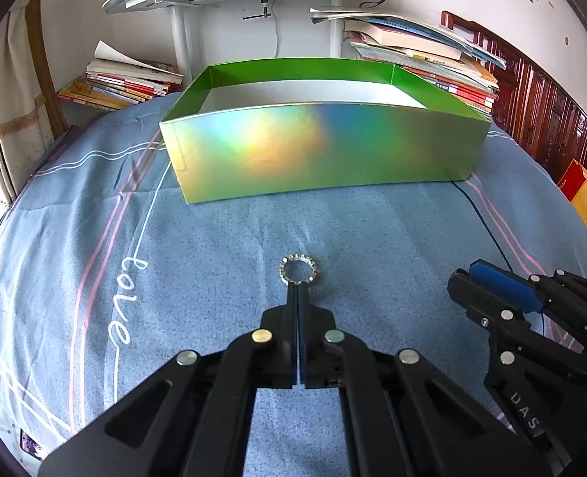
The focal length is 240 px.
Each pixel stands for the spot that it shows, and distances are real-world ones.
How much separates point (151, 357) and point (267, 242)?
0.342 ft

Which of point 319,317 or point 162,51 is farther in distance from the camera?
point 162,51

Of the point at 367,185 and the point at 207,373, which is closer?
the point at 207,373

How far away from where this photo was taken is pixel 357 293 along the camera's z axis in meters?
0.134

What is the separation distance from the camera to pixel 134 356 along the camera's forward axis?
10.4cm

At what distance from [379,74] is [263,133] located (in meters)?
0.271

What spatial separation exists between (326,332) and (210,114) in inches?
5.18

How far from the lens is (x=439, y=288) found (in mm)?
133

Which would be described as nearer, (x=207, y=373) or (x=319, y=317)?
(x=207, y=373)

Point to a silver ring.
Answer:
(299, 271)

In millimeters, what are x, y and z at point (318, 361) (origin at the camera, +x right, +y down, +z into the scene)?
(8, 40, 71)

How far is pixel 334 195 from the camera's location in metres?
0.185

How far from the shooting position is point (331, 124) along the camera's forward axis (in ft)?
0.468

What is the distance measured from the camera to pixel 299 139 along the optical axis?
5.86 inches

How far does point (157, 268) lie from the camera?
0.143 metres

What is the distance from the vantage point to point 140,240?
0.158 metres

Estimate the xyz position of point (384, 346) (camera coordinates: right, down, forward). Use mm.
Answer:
(48, 58, 113)

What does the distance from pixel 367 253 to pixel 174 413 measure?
138 mm
